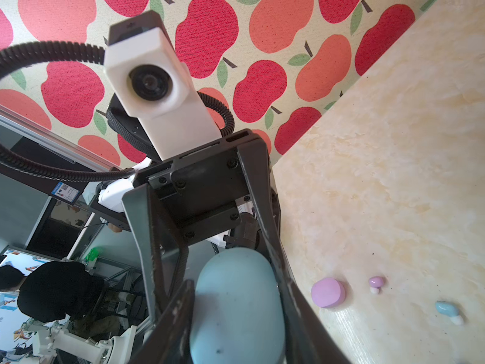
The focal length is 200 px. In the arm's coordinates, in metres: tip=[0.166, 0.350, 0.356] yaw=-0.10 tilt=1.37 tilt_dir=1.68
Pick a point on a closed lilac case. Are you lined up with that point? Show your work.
Closed lilac case: pixel (327, 292)
Going straight down, the gripper lands at: (237, 292)
Gap right in the image ≈ -0.099 m, ignoring height (the point only appears right of the landing spot because of the viewpoint)
Gap up in the image ≈ 0.102 m
Image right, in the arm's axes = (cos(yaw), sin(yaw)) = (cos(-0.10), sin(-0.10)) = (0.995, -0.100)
Image up, in the arm's axes = (-sin(yaw), cos(yaw)) = (0.100, 0.995)
Move = gap right × image right + gap up × image up = -0.099 × (0.995, -0.100) + 0.102 × (0.100, 0.995) = (-0.088, 0.111) m
Target = tip + move = (0.166, 0.350) + (-0.088, 0.111) = (0.078, 0.461) m
Distance to move = √((-0.088)² + 0.111²) = 0.142 m
Lined up (within 0.02 m)? 0.142 ≥ 0.02, so no
